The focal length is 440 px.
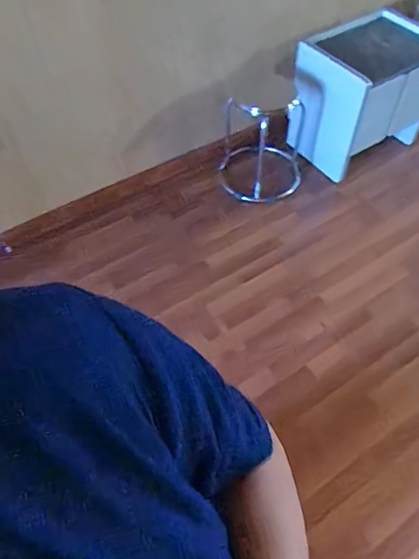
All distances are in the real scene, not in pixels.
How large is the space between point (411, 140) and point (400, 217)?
17.63 inches

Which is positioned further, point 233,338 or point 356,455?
point 233,338

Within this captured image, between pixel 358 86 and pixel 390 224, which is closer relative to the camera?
pixel 358 86

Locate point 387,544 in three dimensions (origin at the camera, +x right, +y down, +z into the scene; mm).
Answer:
(482, 718, 1181)

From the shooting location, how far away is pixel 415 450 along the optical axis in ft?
4.381

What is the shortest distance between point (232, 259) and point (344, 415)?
0.721 metres

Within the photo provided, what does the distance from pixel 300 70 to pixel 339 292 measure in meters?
0.954

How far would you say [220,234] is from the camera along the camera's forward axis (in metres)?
1.828

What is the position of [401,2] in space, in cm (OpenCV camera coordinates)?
(93.7, -135.0, 212.6)

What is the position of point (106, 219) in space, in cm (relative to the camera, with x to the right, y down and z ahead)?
(-42.8, -24.9, 181.5)

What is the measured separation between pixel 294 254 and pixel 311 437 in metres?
0.709

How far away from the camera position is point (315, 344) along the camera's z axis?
4.990 ft

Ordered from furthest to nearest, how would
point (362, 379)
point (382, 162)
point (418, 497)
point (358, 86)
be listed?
point (382, 162), point (358, 86), point (362, 379), point (418, 497)

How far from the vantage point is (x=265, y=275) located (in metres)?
1.713

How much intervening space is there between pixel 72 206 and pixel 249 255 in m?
0.765

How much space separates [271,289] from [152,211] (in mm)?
610

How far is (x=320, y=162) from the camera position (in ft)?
6.381

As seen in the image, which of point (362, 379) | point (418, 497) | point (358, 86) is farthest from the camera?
point (358, 86)

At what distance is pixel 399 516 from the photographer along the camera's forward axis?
1.210 m

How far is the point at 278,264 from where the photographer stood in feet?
5.680

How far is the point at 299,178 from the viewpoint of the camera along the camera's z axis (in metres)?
1.956

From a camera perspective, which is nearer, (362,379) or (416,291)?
(362,379)

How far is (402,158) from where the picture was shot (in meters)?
2.004
